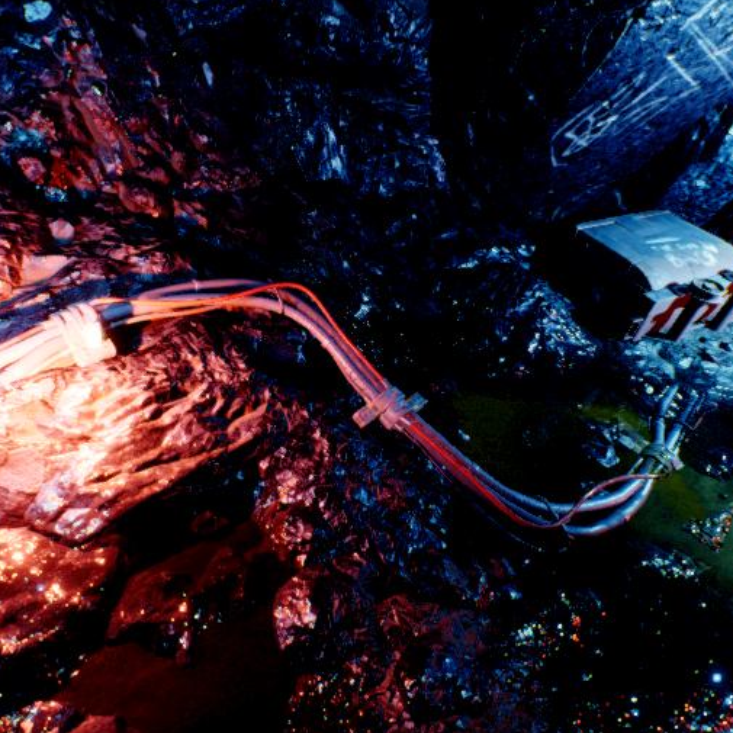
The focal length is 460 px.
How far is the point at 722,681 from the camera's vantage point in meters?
2.21

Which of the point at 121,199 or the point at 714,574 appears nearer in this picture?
the point at 714,574

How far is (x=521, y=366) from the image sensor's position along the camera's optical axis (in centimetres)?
389

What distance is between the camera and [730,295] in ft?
15.4

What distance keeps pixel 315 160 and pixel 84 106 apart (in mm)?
1775

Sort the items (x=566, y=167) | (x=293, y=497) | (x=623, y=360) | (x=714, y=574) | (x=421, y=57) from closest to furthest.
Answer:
(x=293, y=497)
(x=714, y=574)
(x=421, y=57)
(x=623, y=360)
(x=566, y=167)

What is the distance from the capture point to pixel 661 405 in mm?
3893

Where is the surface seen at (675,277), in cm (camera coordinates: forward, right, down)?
(448, 285, -84)

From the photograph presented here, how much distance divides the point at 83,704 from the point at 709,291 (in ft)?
16.9

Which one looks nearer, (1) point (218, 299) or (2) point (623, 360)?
(1) point (218, 299)

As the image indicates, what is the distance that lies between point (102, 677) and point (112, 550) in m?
0.49

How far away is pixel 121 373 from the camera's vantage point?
2.43m

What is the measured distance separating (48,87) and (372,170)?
2.77 meters

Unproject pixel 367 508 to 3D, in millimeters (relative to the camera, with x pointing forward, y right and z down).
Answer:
(2553, -3, 761)

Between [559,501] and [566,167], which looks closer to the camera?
[559,501]

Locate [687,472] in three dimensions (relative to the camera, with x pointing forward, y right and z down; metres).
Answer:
(3.37, 2.17, 0.71)

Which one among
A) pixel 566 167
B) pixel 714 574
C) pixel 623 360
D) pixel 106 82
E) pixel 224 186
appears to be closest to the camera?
pixel 714 574

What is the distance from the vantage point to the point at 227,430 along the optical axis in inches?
103

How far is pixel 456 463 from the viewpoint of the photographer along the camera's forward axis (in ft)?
9.10

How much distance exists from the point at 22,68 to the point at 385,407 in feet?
10.4

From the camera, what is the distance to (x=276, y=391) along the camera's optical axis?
2.79 meters

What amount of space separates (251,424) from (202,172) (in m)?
2.12

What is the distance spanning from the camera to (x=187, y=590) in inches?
82.1
